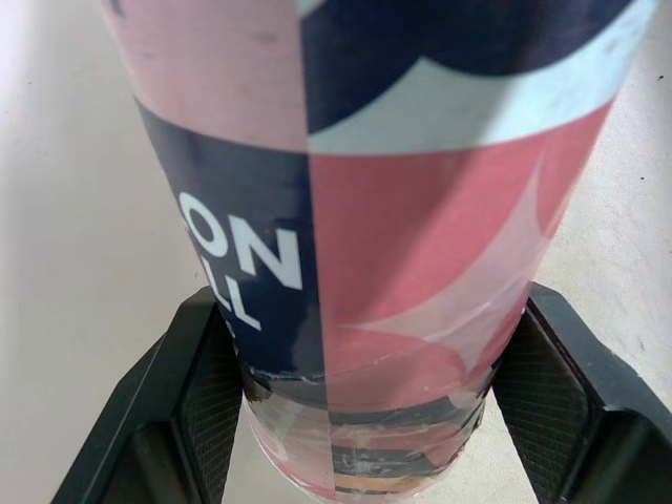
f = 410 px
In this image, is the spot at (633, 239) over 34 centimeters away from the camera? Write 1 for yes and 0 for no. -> 0
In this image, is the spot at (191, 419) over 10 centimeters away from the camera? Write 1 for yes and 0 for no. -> 0
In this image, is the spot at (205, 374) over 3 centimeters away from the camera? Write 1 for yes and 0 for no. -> 1
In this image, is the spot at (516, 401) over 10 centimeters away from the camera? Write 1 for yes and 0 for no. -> 0
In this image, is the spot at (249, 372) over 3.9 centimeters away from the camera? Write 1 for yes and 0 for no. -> 1
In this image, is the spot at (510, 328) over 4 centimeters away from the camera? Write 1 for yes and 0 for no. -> 1
